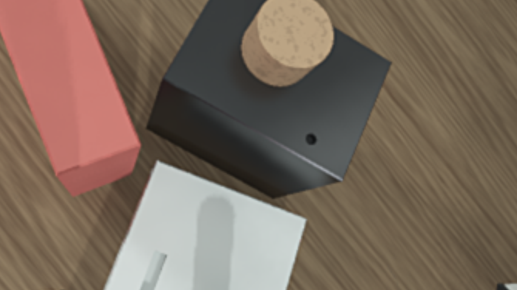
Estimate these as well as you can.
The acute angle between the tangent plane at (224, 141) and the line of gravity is 0°.
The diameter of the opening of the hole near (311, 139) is 0.004 meters.
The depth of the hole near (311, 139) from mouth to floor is 0.004 meters.
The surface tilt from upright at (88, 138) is 90°.
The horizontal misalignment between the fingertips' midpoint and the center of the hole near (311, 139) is 0.056 meters.
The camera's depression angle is 68°.
